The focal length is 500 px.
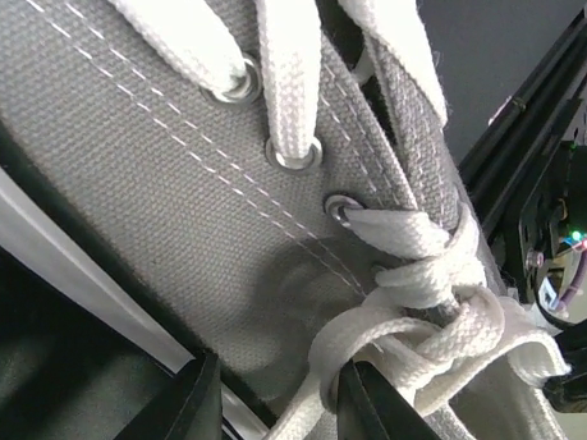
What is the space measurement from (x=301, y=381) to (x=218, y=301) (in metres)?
0.031

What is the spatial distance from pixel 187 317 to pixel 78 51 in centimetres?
4.7

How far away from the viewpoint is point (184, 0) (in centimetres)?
6.2

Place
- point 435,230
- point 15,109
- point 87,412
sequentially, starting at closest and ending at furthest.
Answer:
point 15,109 < point 435,230 < point 87,412

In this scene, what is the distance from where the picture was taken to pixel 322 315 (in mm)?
103

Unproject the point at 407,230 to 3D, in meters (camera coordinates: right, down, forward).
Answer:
(0.018, 0.002, 0.081)

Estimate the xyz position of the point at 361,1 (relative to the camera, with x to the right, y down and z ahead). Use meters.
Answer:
(0.010, -0.031, 0.071)

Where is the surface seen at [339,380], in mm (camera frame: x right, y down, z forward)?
(8, 29, 90)

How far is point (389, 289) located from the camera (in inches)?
3.46

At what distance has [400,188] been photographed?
8.0 centimetres

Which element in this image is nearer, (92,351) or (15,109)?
(15,109)

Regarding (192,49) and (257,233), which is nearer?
(192,49)

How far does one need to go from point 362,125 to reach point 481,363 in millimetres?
48

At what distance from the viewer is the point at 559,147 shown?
0.342m

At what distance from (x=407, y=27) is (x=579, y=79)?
0.429m

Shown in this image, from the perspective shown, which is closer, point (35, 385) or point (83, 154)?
point (83, 154)

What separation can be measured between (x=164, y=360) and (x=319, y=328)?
3.1cm

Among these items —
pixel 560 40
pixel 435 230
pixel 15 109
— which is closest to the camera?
pixel 15 109

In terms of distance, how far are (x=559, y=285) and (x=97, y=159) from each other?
16.03 inches

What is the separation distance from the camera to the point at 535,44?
1.106 ft

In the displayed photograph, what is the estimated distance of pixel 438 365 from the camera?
8.5cm

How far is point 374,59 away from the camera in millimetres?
76

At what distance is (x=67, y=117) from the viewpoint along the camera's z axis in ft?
0.211
